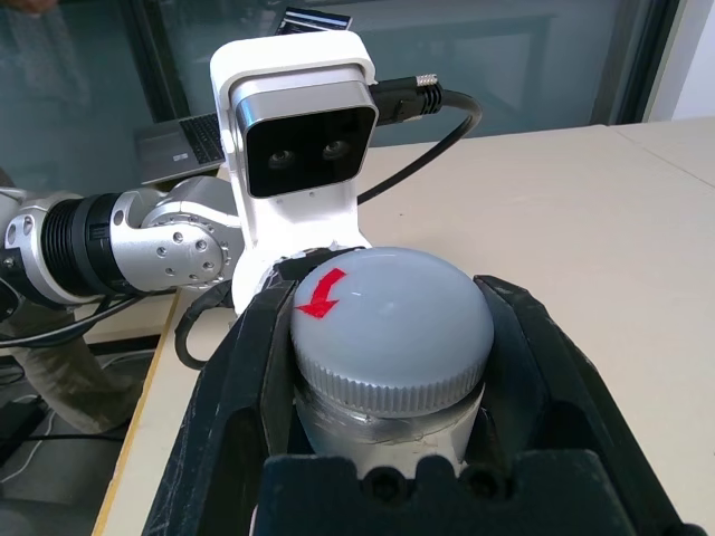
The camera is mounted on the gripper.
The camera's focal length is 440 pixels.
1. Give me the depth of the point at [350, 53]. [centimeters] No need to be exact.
Close to 15 cm.
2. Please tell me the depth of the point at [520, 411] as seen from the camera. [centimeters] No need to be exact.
Depth: 9 cm.
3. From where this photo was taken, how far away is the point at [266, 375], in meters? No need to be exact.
The depth is 0.09 m.
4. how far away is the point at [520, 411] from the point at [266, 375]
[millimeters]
I get 54 mm.
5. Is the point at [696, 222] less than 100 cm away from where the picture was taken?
Yes.
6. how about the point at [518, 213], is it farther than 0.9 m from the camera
No.
